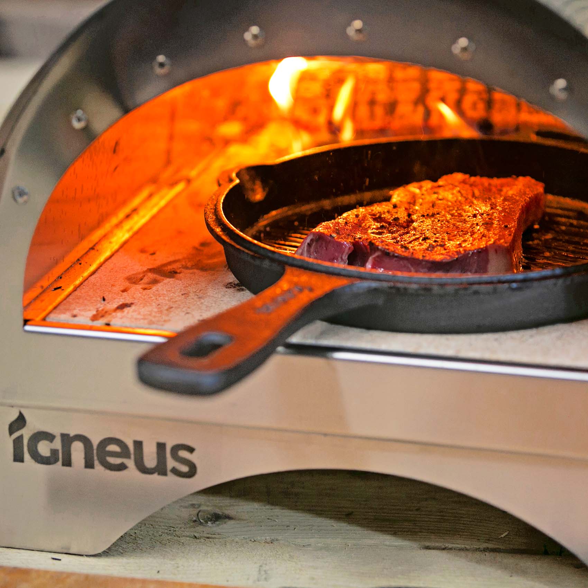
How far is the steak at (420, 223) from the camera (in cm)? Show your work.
Endpoints: (296, 252), (542, 184)
True size: about 18.5 cm
Apparent size = sqrt((542 - 296)^2 + (252 - 184)^2) = 255 px
Focal length: about 1920 px
Distance = focal length * true size / apparent size = 1920 * 18.5 / 255 = 139.3 cm
